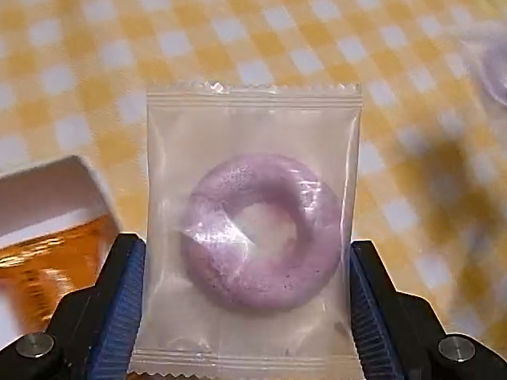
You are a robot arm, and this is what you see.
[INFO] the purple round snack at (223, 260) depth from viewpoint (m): 0.111
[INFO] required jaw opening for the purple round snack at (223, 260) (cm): 3.7
